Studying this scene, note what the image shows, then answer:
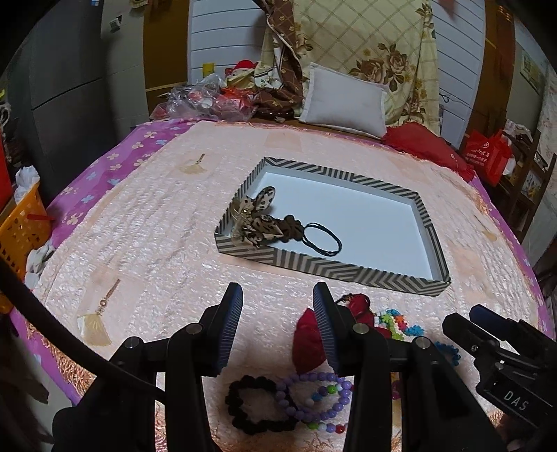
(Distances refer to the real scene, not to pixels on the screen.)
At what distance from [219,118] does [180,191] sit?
1.910 feet

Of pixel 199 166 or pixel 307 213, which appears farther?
pixel 199 166

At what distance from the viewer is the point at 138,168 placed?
422 mm

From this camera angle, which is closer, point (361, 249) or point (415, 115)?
point (361, 249)

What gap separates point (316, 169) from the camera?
401mm

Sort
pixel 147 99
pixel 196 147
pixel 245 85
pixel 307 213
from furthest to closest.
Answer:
pixel 147 99 > pixel 245 85 > pixel 196 147 > pixel 307 213

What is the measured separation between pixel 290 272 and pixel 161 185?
32.1 cm

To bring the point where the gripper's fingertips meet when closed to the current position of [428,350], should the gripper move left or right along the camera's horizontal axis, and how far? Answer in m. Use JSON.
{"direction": "right", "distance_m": 0.055}

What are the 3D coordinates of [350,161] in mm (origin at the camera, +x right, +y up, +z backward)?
(188, 188, -517)

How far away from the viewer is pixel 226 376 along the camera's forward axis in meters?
0.171

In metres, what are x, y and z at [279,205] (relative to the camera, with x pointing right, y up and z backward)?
(0.002, 0.047, -0.357)

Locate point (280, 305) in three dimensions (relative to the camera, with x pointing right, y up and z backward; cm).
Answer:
(0.2, -8.2, -23.5)

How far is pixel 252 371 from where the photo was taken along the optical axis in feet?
0.583

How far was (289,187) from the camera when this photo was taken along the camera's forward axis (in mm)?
394

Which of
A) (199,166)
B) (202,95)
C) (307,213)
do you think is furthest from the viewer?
(202,95)

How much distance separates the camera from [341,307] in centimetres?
9.1

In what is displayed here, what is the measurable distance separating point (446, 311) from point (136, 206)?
55.2 centimetres

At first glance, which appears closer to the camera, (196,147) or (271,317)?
(271,317)

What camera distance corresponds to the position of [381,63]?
2.354 ft

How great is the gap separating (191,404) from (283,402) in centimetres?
15.0

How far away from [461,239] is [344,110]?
2.427 ft

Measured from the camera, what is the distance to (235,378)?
0.560 feet

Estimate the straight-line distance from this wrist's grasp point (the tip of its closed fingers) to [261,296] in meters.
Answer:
0.118

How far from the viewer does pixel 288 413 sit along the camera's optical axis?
5.50 inches

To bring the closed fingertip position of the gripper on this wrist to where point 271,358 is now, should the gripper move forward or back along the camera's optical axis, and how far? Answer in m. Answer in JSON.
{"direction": "forward", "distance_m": 0.058}

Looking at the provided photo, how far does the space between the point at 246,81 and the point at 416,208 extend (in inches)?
37.05

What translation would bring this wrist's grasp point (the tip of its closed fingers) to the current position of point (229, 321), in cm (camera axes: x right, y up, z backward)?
(-2.2, -0.4, 4.2)
